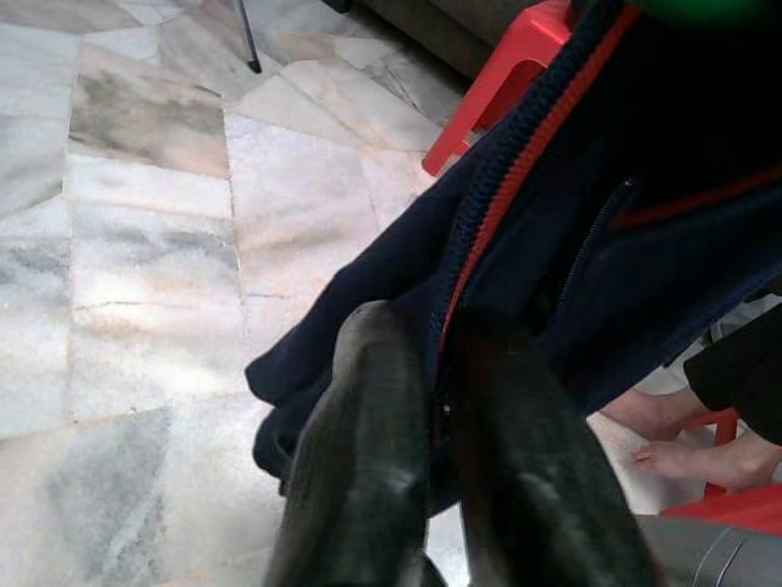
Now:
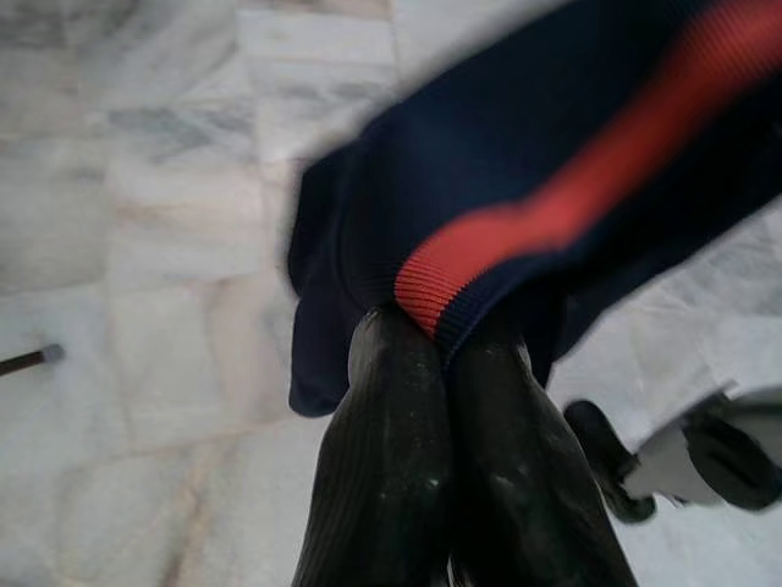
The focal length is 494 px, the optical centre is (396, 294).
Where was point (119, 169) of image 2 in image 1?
out of view
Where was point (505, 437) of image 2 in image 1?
on the gripper
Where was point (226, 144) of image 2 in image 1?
[31, 285]
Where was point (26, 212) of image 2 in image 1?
out of view
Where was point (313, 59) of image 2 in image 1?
[146, 206]
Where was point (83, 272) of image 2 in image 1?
out of view
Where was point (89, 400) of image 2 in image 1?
out of view
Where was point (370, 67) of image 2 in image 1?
[206, 219]
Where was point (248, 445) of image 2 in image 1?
out of view
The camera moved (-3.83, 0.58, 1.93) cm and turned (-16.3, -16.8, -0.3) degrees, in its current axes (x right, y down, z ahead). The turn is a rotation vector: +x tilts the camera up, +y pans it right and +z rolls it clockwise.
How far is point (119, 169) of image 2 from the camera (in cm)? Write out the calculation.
In image 1: out of view, so can't triangulate
Estimated depth ≈ 84.0 cm
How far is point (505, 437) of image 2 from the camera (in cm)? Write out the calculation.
In image 1: it moves with the camera, so can't triangulate
Estimated depth ≈ 5.9 cm
